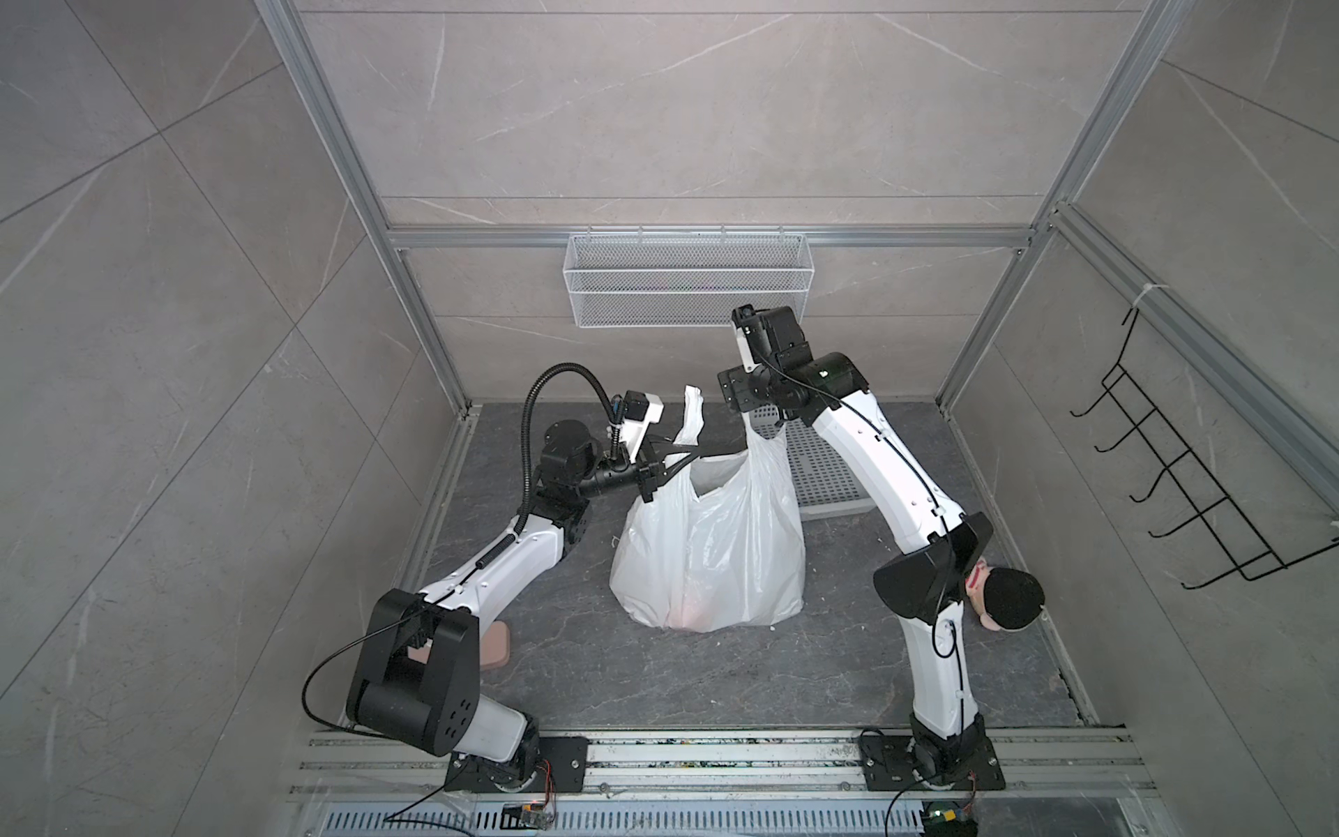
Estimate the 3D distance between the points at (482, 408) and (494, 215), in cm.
47.3
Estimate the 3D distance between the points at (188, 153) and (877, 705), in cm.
117.0
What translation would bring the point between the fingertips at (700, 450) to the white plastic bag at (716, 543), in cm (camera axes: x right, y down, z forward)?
2.9, 14.9, 7.8
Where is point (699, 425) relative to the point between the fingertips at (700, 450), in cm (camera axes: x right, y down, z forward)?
-0.3, -3.5, -3.8
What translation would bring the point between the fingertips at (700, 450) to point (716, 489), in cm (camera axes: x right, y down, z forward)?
2.9, 6.4, 7.7
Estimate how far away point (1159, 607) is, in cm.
73.2
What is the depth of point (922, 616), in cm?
56.9
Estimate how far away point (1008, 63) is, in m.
0.752
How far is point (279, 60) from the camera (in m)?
0.712
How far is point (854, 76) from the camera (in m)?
0.756
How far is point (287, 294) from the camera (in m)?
0.725
